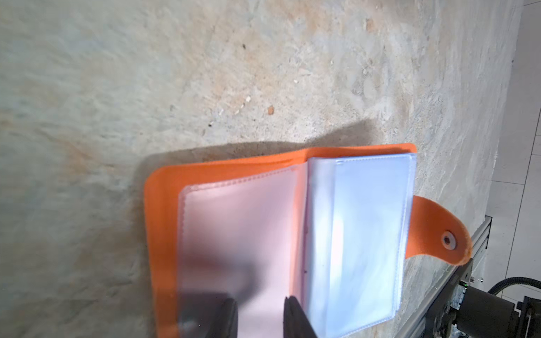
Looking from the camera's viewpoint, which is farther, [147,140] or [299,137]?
[299,137]

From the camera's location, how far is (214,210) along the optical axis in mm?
83

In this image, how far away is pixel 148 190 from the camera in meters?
0.069

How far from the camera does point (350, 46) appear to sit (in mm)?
133

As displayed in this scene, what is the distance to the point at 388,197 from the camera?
0.134m

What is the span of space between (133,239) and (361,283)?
0.396 ft

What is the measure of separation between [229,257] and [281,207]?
30 millimetres

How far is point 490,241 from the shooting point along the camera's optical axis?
2.007 ft

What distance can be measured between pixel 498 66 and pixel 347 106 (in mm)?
437

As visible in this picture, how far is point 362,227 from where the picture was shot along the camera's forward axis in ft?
0.419

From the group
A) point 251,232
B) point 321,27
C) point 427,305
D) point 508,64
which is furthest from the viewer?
point 508,64

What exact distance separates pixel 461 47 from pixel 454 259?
230 mm

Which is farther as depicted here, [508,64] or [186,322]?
[508,64]

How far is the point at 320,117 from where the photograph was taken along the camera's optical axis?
12.4 cm

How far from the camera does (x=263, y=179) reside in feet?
0.313

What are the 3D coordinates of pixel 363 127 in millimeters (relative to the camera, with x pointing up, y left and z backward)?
(24, -59, -153)

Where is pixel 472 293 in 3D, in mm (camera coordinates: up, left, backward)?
(-169, -291, -350)

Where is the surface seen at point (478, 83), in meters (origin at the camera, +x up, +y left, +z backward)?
(0.107, -0.281, -0.336)

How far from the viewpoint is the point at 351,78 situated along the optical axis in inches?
5.41

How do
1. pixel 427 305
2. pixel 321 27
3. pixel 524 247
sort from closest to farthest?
pixel 321 27 < pixel 427 305 < pixel 524 247

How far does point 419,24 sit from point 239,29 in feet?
0.556

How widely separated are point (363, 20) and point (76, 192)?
155mm

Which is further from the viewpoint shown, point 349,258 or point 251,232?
point 349,258
